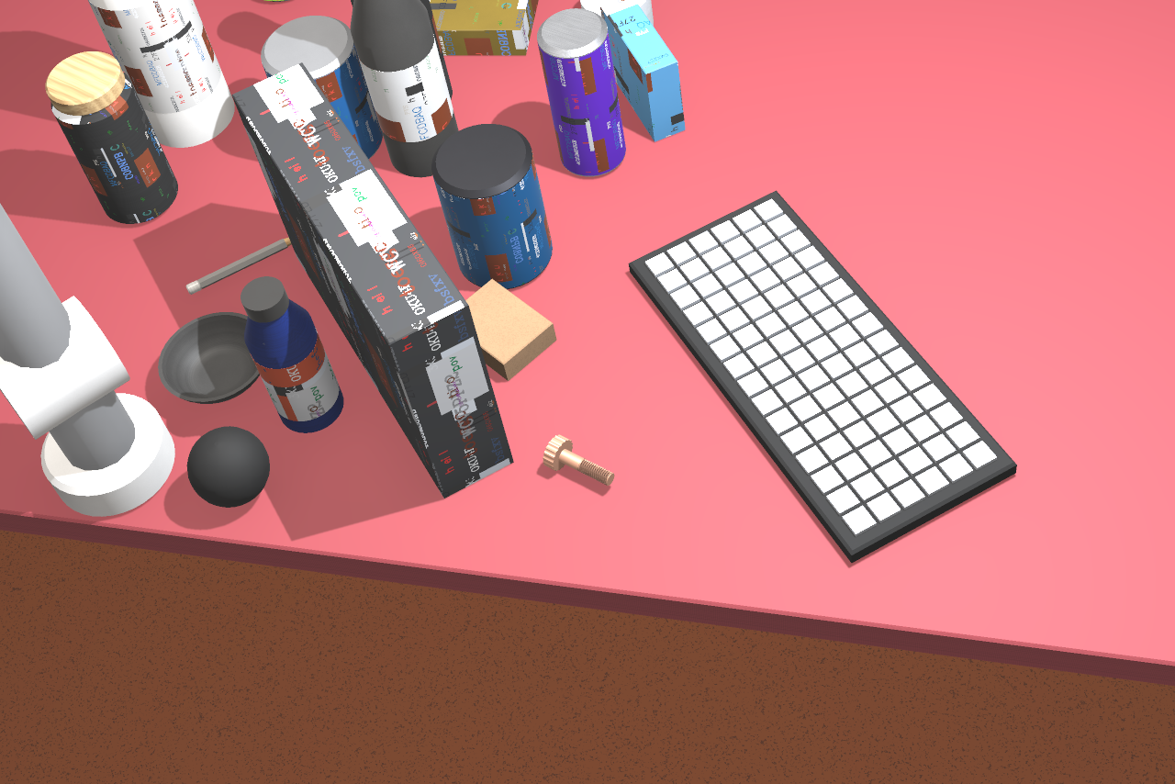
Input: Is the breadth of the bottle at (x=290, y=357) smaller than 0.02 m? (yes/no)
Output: no
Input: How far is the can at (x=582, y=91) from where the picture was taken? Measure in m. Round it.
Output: approximately 1.3 m
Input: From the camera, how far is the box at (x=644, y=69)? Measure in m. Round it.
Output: approximately 1.3 m
